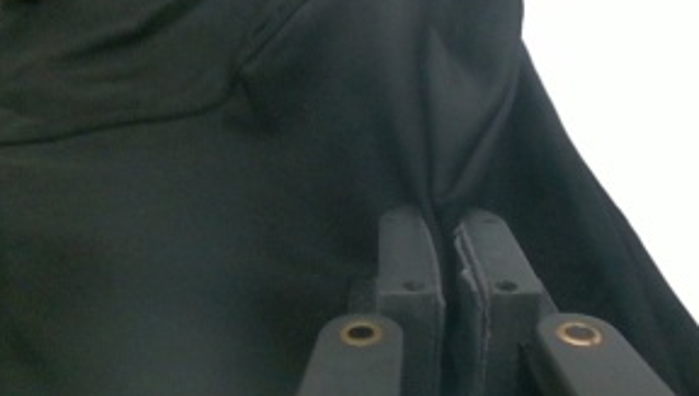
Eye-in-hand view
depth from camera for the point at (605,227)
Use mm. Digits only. 113
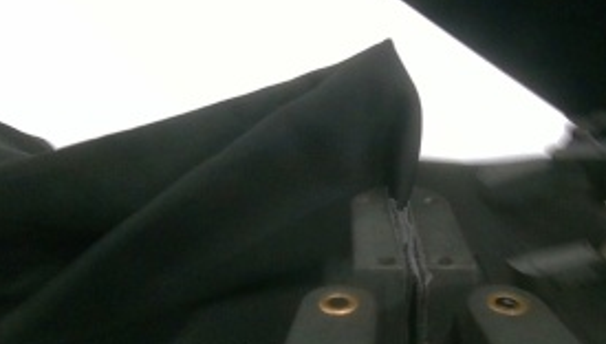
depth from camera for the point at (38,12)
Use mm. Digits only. 274
